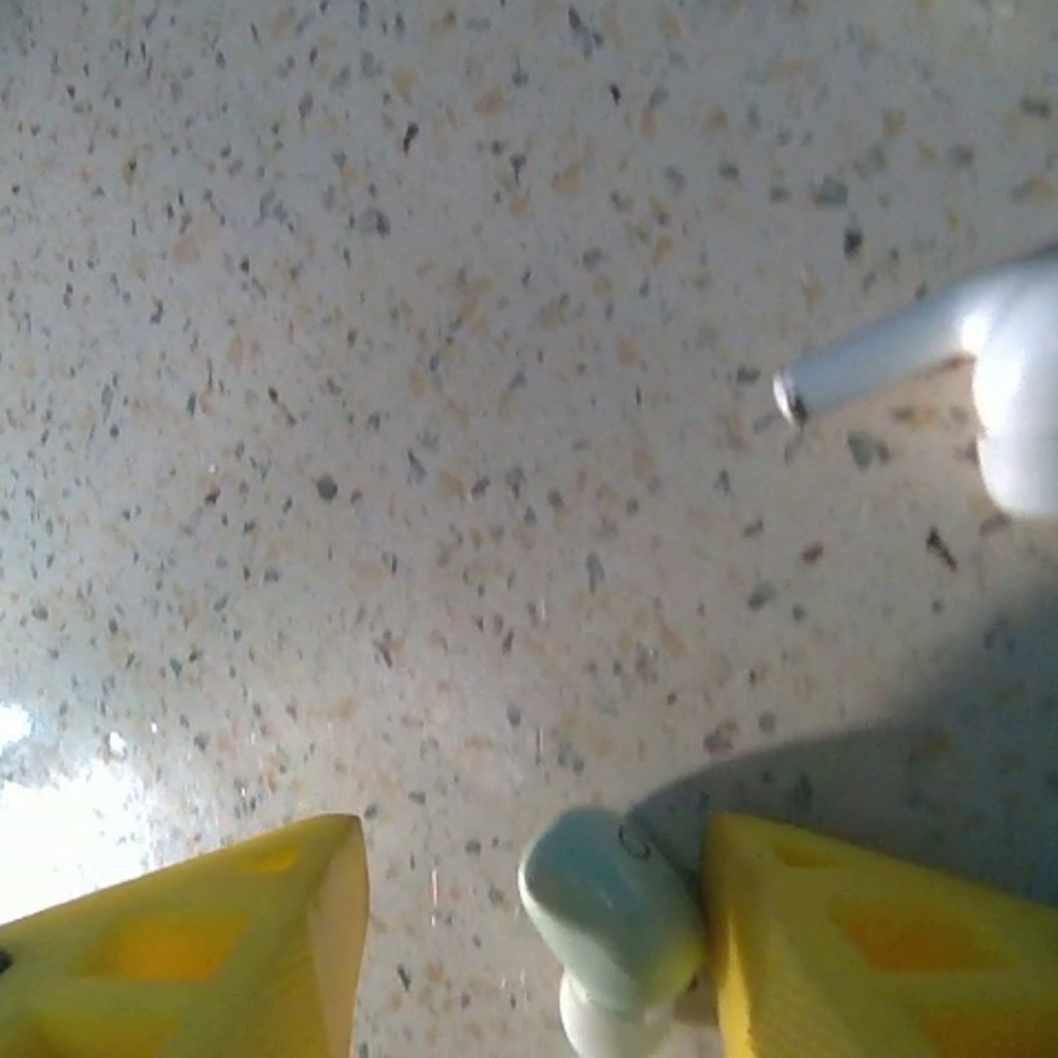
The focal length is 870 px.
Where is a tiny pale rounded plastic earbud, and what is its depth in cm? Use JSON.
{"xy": [607, 902], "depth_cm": 8.8}
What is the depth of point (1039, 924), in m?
0.07
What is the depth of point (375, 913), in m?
0.12
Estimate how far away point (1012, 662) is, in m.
0.08
